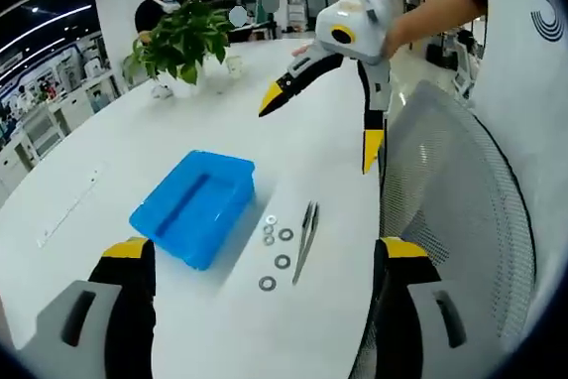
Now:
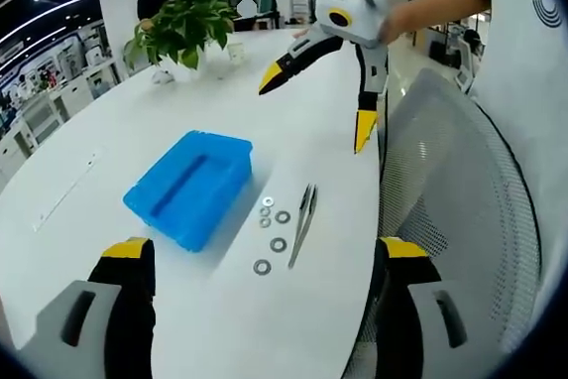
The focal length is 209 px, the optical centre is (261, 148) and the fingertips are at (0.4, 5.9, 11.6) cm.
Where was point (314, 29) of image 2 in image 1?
[314, 47]
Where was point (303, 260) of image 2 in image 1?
[307, 275]
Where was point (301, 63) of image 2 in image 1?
[302, 83]
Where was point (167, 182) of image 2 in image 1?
[171, 201]
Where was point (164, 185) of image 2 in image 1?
[168, 204]
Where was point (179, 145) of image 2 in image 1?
[182, 164]
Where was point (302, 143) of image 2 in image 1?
[304, 161]
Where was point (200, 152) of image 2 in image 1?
[203, 171]
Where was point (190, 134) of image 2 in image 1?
[192, 153]
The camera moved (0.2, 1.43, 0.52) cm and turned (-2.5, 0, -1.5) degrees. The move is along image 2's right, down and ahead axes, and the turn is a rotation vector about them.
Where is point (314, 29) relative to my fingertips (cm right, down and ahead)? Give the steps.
Same point in image 1: (314, 47)
Lens distortion: too large to triangulate
Estimated depth ~ 24.2 cm
Right of the camera ~ 7.1 cm
Down from the camera ~ -16.0 cm
From the fingertips = (right, down, depth) - fingertips = (7.1, -16.0, 24.2) - (0.4, 5.9, 11.6) = (6.7, -21.9, 12.6) cm
If I closed now, would that point be between the fingertips? no
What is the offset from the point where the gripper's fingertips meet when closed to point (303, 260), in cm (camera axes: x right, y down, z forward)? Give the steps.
Same point in image 1: (307, 275)
Lens distortion: too large to triangulate
Estimated depth ~ 20.6 cm
Right of the camera ~ 4.6 cm
Down from the camera ~ 12.4 cm
From the fingertips = (right, down, depth) - fingertips = (4.6, 12.4, 20.6) - (0.4, 5.9, 11.6) = (4.2, 6.5, 9.0) cm
If I closed now, would that point be between the fingertips? no
